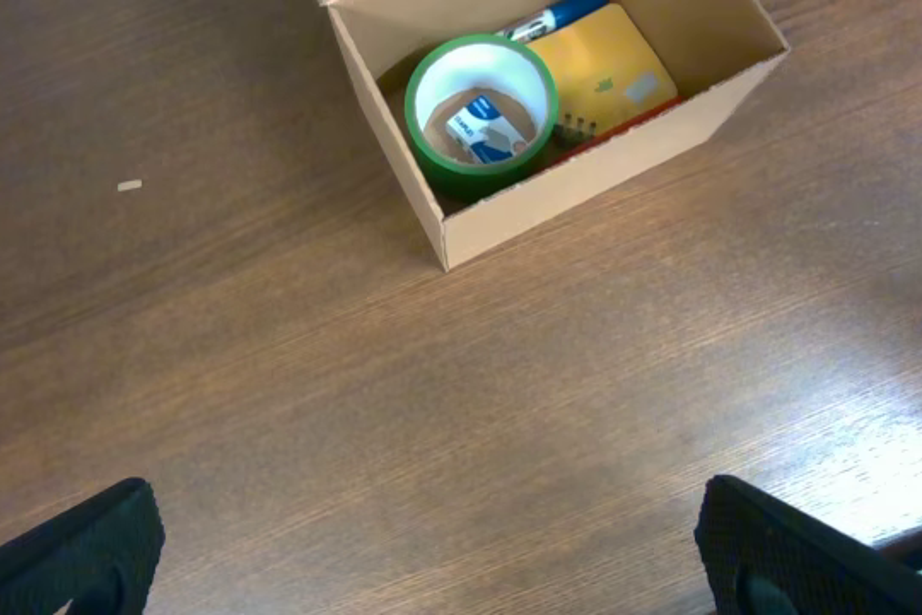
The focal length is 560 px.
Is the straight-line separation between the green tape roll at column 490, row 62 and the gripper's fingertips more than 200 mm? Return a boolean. True
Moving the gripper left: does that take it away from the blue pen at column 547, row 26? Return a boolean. True
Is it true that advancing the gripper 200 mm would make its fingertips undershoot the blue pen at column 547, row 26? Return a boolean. True
